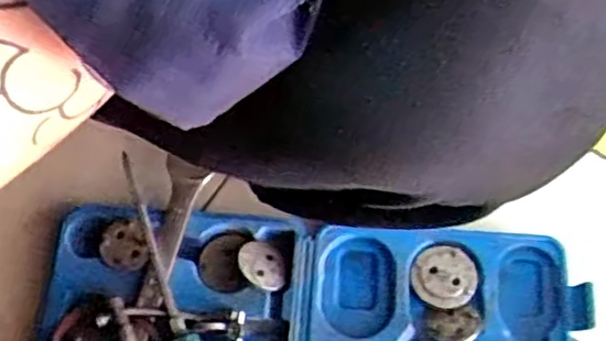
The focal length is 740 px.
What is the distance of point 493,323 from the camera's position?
529 millimetres

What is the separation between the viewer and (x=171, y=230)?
566 mm

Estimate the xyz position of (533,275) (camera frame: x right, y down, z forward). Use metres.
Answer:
(0.170, 0.078, 0.538)

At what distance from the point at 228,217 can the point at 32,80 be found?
15.39 inches

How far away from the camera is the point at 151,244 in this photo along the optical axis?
0.56 meters

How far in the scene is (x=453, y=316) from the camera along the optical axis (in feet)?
1.77

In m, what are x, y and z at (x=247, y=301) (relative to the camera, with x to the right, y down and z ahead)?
(-0.041, 0.097, 0.545)

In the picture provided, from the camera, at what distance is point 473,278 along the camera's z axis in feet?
1.81

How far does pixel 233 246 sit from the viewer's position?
1.877 ft

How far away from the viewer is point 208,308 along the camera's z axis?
1.792 ft

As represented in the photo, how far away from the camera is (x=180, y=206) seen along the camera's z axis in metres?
0.57

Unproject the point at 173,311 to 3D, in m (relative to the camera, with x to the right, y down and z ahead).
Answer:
(-0.095, 0.104, 0.544)

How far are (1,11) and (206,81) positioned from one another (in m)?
0.06

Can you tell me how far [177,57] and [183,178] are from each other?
41.6 centimetres

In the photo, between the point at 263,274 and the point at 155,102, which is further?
the point at 263,274

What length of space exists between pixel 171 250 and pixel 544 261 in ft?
0.92

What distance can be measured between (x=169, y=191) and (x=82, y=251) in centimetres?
8.0

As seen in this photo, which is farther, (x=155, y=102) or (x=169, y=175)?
(x=169, y=175)

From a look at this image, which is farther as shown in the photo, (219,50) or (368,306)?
(368,306)

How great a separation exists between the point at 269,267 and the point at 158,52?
407mm

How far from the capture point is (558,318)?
512 mm
